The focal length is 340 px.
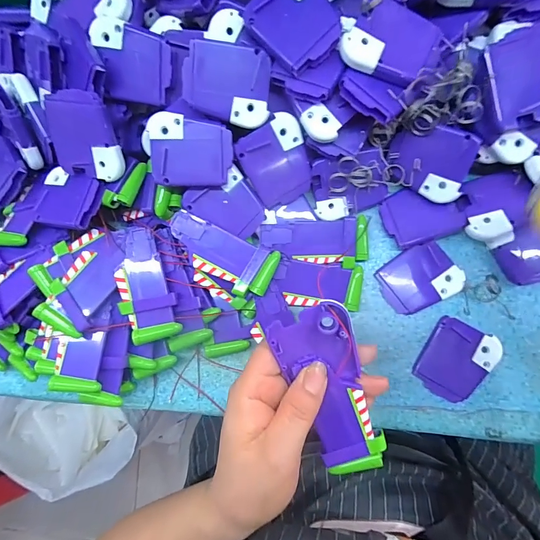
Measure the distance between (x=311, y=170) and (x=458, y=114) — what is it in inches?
4.41

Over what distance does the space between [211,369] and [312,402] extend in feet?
0.41

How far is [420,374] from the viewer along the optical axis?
0.28m

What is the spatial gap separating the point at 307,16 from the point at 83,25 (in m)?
0.16

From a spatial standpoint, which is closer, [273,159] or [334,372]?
[334,372]

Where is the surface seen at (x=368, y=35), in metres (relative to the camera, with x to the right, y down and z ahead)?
(0.065, -0.155, 0.226)

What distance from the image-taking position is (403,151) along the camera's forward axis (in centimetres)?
27.3

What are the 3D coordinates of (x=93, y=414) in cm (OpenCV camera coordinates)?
(-36.7, 30.2, 71.3)

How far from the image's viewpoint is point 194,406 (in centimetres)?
30.4

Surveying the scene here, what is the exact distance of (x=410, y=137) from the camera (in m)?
0.27

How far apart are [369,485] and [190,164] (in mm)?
311

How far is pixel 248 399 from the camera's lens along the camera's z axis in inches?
8.26

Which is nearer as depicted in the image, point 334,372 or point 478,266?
point 334,372

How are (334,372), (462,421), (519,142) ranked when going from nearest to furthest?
1. (334,372)
2. (519,142)
3. (462,421)

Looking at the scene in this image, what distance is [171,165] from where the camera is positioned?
26.1cm

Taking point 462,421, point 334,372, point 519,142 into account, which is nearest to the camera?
point 334,372

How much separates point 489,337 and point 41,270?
361mm

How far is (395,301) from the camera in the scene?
0.943 feet

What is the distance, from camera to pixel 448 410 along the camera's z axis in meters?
0.28

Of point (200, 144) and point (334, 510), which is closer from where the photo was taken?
point (200, 144)

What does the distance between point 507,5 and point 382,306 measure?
0.739 feet

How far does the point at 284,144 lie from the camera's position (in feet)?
0.87

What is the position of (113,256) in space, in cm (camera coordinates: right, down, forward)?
(-12.9, -1.1, 28.2)
